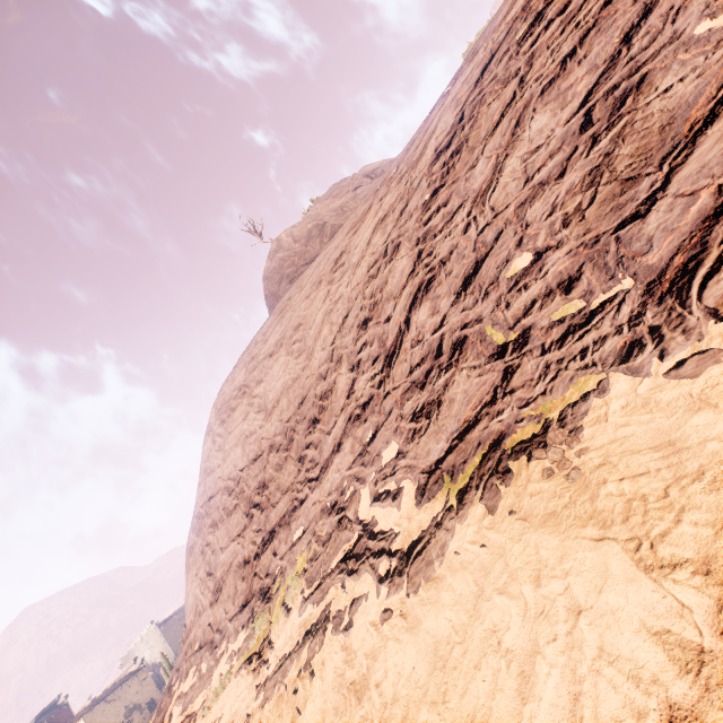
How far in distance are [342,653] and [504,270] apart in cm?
445

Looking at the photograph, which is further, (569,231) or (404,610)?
(569,231)

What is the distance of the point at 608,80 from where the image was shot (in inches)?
155

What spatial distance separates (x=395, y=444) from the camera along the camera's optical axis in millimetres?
5227

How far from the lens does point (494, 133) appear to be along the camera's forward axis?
19.3 feet

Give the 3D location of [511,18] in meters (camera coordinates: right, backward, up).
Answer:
(2.92, -7.06, 6.70)

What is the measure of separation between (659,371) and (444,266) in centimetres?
410

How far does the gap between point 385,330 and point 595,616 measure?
5967 millimetres

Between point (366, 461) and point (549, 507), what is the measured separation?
3967 mm

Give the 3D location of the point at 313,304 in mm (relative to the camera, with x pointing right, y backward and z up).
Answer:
(-1657, -12477, 1969)

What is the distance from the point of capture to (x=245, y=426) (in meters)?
13.8

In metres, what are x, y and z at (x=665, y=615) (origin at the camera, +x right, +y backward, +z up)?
(1.14, -1.35, -0.95)

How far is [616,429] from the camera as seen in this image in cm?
216

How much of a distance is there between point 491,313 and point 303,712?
179 inches

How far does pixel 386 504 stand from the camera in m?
4.57

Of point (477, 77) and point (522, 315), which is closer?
point (522, 315)

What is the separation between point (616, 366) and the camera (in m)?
2.47

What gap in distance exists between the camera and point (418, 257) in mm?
6887

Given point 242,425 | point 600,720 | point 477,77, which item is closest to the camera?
point 600,720

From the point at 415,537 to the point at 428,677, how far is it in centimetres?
132

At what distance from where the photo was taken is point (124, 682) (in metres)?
47.5

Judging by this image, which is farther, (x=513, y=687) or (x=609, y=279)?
(x=609, y=279)

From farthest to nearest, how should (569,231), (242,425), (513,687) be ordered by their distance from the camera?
(242,425), (569,231), (513,687)
